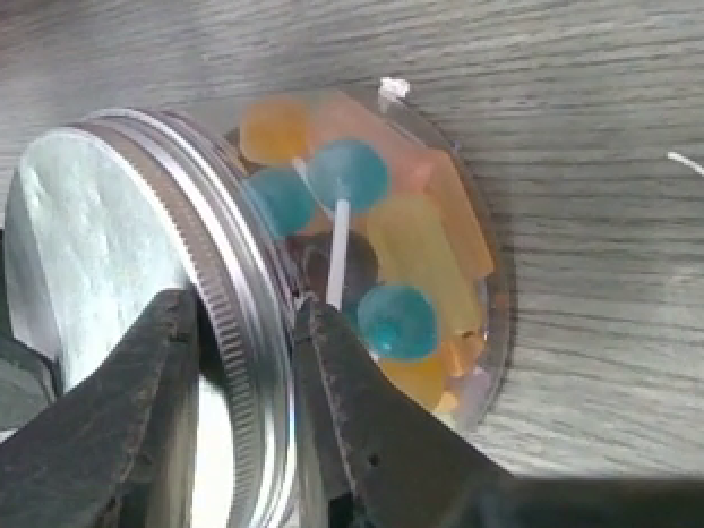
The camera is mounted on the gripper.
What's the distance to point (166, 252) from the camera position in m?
0.147
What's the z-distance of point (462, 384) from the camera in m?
0.178
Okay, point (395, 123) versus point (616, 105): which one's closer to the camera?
point (616, 105)
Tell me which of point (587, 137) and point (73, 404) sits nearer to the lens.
point (73, 404)
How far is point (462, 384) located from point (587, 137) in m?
0.048
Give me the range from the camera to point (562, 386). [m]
0.184
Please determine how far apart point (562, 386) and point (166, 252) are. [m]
0.080
